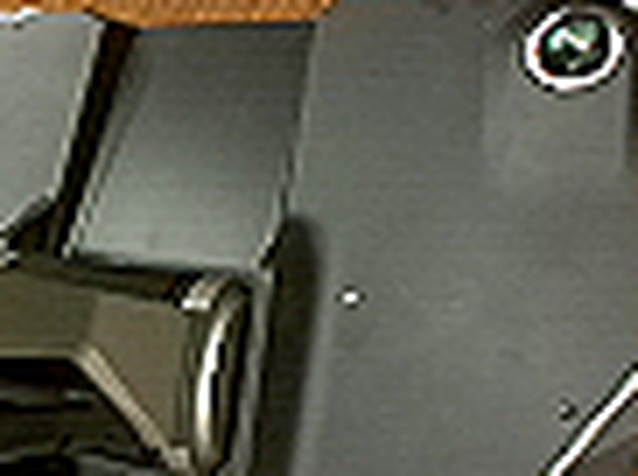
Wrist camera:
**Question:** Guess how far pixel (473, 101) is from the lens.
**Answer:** Approx. 45.2 centimetres

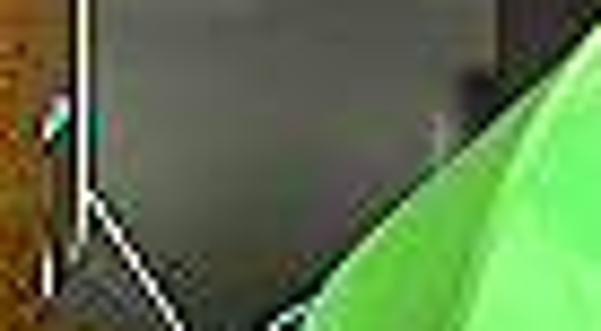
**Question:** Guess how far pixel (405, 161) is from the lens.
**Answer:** Approx. 44.5 centimetres

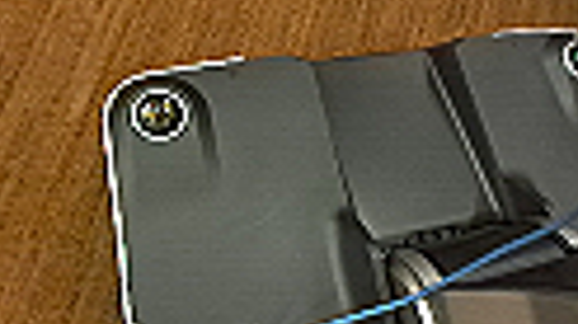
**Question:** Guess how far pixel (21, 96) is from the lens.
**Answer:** Approx. 70.7 centimetres

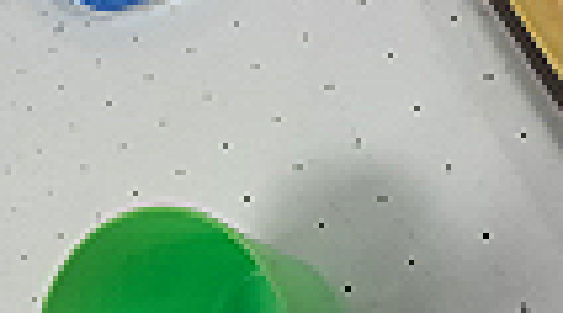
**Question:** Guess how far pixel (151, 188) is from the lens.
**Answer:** Approx. 21.9 centimetres

